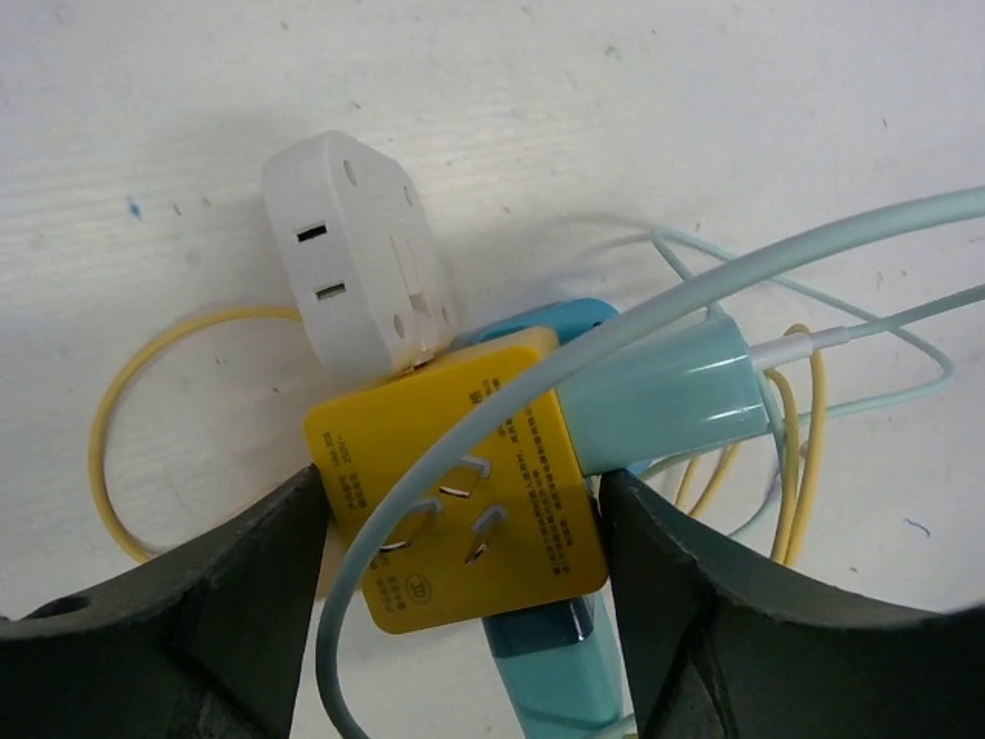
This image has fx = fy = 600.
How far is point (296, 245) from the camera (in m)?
0.121
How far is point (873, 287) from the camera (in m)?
0.264
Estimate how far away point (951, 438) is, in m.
0.300
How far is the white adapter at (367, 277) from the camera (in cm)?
12.3
